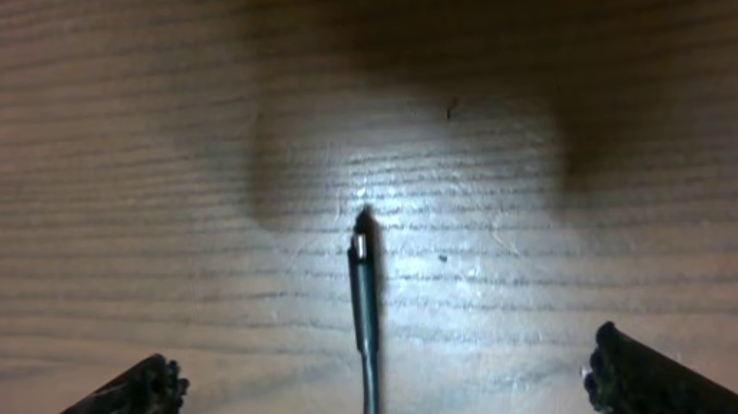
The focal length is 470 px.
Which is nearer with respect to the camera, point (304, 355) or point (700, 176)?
point (700, 176)

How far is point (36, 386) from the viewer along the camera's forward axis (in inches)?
6.63

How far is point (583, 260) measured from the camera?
12.0cm

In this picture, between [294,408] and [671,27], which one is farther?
[294,408]

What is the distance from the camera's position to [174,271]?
0.453 feet

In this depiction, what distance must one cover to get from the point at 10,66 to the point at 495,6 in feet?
0.392

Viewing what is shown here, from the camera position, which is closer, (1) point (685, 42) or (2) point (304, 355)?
(1) point (685, 42)

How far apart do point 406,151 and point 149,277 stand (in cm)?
8.7

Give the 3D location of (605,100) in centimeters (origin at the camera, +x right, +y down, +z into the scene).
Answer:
(5.3, -2.4, 10.3)

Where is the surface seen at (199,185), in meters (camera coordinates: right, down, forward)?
(-0.045, -0.006, 0.125)

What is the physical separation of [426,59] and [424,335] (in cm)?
7.8

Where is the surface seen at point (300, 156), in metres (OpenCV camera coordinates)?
(-0.017, -0.013, 0.118)

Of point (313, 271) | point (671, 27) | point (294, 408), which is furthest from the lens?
point (294, 408)

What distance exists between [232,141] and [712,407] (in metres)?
0.108

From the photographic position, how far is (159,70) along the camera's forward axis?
113 mm

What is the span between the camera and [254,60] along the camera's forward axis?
109 millimetres

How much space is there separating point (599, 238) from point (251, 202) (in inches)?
3.56

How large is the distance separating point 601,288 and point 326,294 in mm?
75

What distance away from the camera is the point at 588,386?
0.082 m

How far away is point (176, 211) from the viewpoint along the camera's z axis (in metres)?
0.129

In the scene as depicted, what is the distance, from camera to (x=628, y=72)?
100 millimetres

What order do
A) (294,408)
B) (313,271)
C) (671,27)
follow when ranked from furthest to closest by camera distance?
(294,408) → (313,271) → (671,27)

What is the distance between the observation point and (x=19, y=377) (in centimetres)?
16.8
